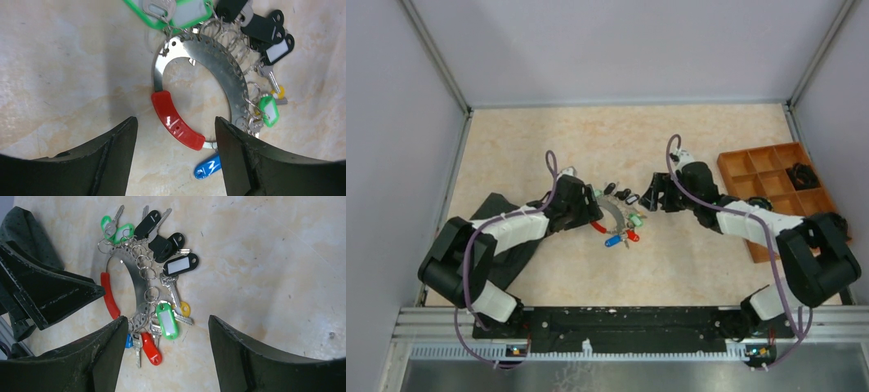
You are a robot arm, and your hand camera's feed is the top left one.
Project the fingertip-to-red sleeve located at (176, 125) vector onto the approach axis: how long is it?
0.7 centimeters
